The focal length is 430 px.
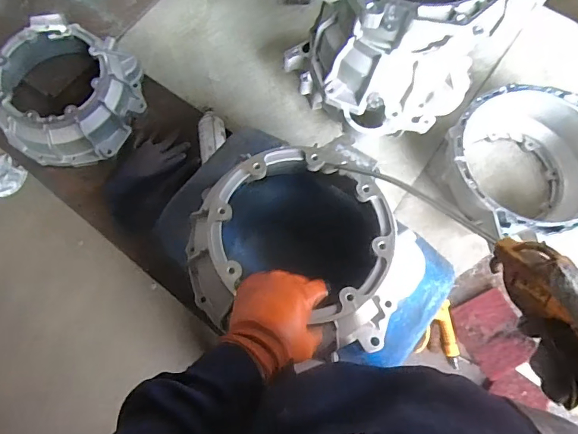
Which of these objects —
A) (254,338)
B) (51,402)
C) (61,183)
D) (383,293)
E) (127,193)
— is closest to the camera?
(254,338)

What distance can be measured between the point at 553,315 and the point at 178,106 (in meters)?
0.851

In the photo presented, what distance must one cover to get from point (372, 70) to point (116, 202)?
559 mm

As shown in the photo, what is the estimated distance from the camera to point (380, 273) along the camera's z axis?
572 mm

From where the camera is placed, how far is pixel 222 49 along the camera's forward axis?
107.2 centimetres

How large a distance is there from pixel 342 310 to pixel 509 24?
958 millimetres

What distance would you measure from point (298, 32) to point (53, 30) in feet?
1.915

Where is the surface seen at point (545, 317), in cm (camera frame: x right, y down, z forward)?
(18.7, 7.5, 33.9)

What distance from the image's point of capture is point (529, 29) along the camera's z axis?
1.159 metres

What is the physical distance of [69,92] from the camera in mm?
985

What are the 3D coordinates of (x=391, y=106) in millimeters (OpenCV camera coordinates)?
(199, -219, 889)

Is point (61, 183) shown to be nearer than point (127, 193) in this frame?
No

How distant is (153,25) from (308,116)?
1.440 ft

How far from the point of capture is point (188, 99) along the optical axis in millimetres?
1012

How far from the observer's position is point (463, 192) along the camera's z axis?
0.919m

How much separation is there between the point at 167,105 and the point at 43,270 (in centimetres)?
60.6

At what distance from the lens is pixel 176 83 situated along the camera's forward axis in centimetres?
101.7

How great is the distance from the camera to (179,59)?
3.364 ft

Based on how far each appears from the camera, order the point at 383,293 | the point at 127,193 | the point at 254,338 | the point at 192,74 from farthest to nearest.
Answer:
the point at 192,74
the point at 127,193
the point at 383,293
the point at 254,338

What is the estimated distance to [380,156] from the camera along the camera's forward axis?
3.428 feet

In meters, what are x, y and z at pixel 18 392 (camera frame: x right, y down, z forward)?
(-0.775, 0.502, 1.140)

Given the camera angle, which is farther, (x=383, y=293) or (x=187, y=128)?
(x=187, y=128)

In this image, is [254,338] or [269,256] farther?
[269,256]
